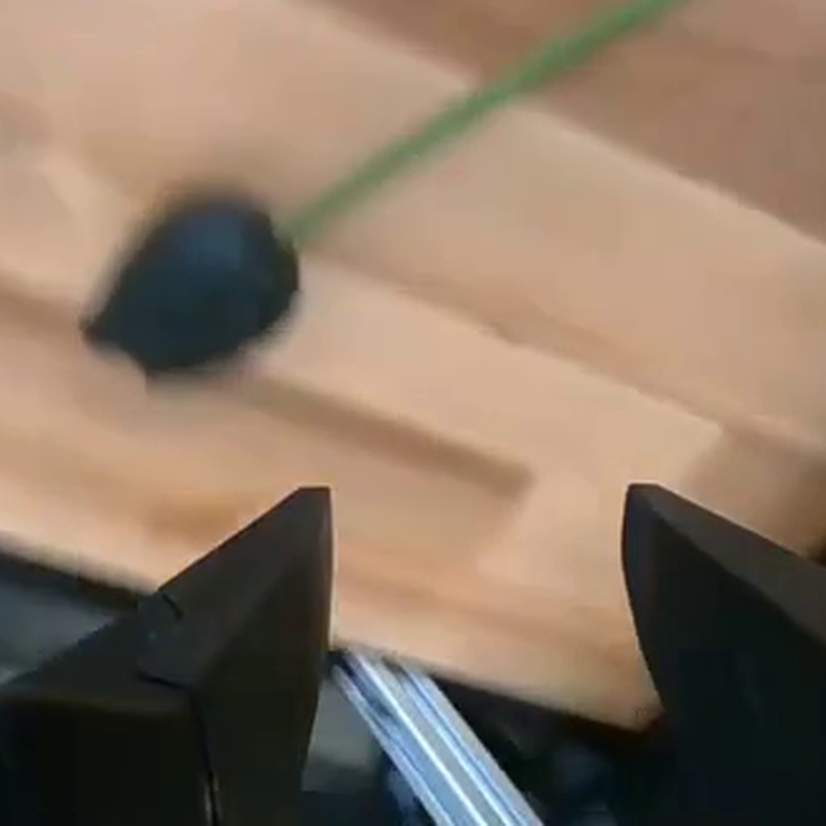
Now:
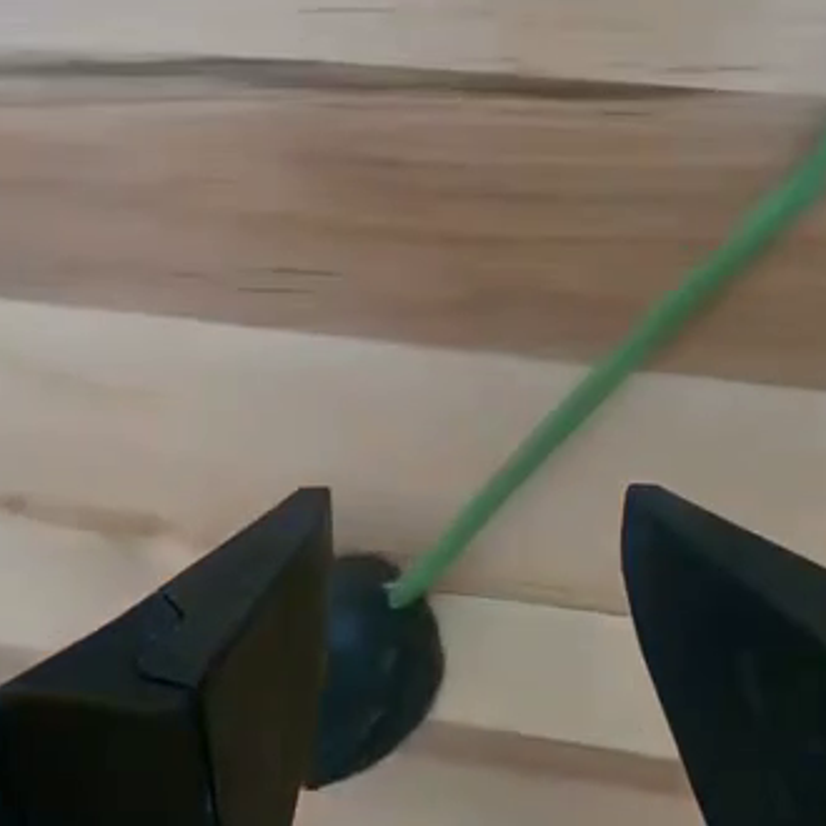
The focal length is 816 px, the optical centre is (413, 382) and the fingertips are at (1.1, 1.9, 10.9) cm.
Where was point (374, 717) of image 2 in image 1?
[242, 326]
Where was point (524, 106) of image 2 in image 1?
out of view
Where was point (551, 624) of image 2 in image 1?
[391, 304]
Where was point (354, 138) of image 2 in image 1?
out of view
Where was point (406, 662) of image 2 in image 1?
[277, 287]
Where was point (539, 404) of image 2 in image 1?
[427, 98]
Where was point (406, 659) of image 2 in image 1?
[278, 285]
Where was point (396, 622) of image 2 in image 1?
[273, 253]
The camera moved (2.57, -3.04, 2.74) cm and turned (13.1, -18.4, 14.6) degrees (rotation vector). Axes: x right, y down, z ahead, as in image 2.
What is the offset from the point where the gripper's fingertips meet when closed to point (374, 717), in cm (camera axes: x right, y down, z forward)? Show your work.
In image 1: (242, 326)
Lens distortion: small
With the camera's turn undone = (242, 326) rotated by (-13.1, 18.4, -14.6) degrees = (520, 524)
Disparity in y = 524 - 717 = -193 px
Pixels from centre = 524 - 382 = 142 px
Depth = (focal length * move down - pixels from centre * move ahead) / disparity = (816 * (-3.04) - 142 * 2.74) / (-193) = (-2480.64 - 389.08) / (-193) = -2869.72 / (-193) = 14.9 cm
Right of the camera = (x - centre x) * depth / focal length = (374 - 413) * 14.9 / 816 = -0.7 cm
Down from the camera = (y - centre y) * depth / focal length = (717 - 382) * 14.9 / 816 = 6.1 cm
From the fingertips = (right, down, depth) - fingertips = (-0.7, 6.1, 14.9) - (1.1, 1.9, 10.9) = (-1.8, 4.2, 4.0) cm
Between the fingers? no
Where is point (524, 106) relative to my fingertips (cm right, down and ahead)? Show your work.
In image 1: out of view, so can't triangulate
Estimated depth: about 12.4 cm
Right of the camera = (x - centre x) * depth / focal length = (524 - 413) * 12.4 / 816 = 1.7 cm
Down from the camera = (y - centre y) * depth / focal length = (106 - 382) * 12.4 / 816 = -4.2 cm
From the fingertips = (right, down, depth) - fingertips = (1.7, -4.2, 12.4) - (1.1, 1.9, 10.9) = (0.6, -6.1, 1.5) cm
Between the fingers? no
